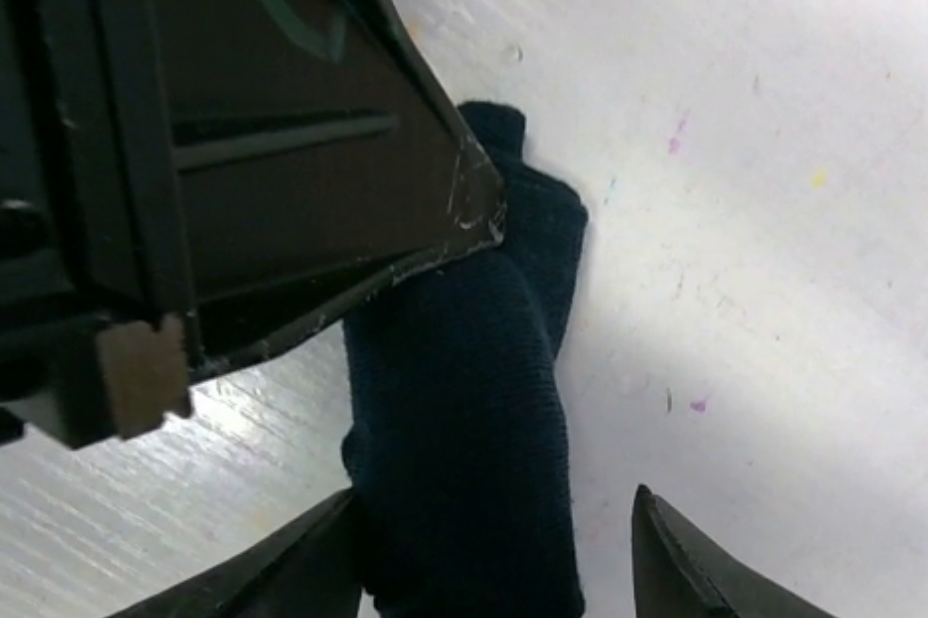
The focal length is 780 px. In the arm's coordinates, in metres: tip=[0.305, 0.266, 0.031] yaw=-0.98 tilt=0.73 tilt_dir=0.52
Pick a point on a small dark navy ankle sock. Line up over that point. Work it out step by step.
Small dark navy ankle sock: at (454, 450)
Going straight down, the gripper lands at: (497, 512)
Offset right in the picture ≈ -0.008 m
Offset up in the picture ≈ 0.014 m
Picture right, in the arm's axes = (cos(yaw), sin(yaw)) = (cos(-0.98), sin(-0.98)) = (0.557, -0.830)
Picture up, in the arm's axes = (-sin(yaw), cos(yaw)) = (0.830, 0.557)
Move = offset right × picture right + offset up × picture up = -0.008 × (0.557, -0.830) + 0.014 × (0.830, 0.557) = (0.007, 0.014) m
Target = tip + move = (0.305, 0.266) + (0.007, 0.014) = (0.312, 0.280) m
Length of the move = √(0.007² + 0.014²) = 0.016 m
Lined up before moving (within 0.02 m)? 0.016 < 0.02, so yes
